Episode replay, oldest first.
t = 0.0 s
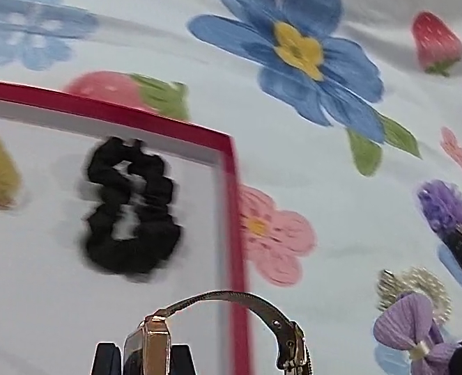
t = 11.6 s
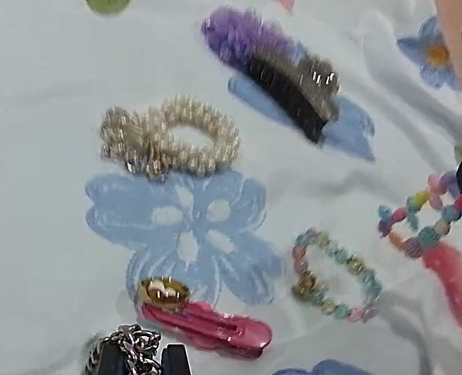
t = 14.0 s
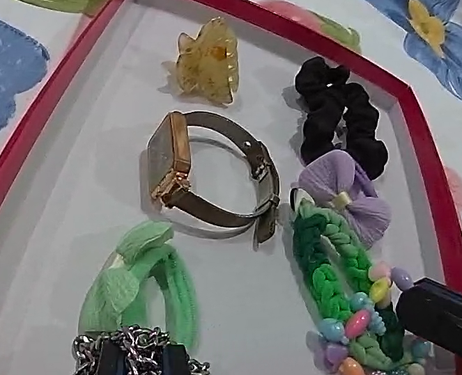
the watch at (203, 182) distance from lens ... 188 millimeters.
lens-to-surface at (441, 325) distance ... 147 millimeters.
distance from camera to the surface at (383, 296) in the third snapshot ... 171 millimeters.
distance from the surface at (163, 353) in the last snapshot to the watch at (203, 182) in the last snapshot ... 91 millimeters.
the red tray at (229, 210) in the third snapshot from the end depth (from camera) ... 266 millimeters.
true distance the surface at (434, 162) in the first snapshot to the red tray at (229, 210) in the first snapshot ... 401 millimeters.
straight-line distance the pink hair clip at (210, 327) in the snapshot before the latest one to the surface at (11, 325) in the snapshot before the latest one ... 83 millimeters.
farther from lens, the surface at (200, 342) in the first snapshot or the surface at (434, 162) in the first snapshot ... The surface at (434, 162) in the first snapshot.
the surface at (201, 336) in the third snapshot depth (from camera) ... 144 millimeters.
